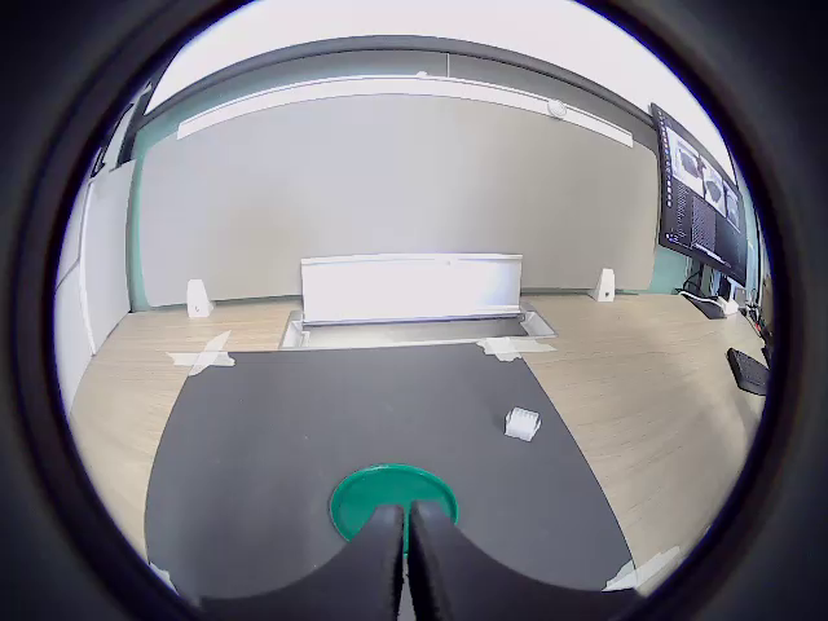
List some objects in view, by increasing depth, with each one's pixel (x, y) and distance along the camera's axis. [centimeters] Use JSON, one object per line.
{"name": "green plate", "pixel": [355, 500], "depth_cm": 22.5}
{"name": "black mat", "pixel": [251, 456], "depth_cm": 25.2}
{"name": "white plastic block", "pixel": [522, 423], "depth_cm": 28.8}
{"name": "white masking tape", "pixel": [212, 353], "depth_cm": 39.0}
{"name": "white masking tape", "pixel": [503, 348], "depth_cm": 42.4}
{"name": "white plastic block", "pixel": [199, 305], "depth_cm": 48.2}
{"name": "white plastic block", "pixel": [603, 291], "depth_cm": 56.2}

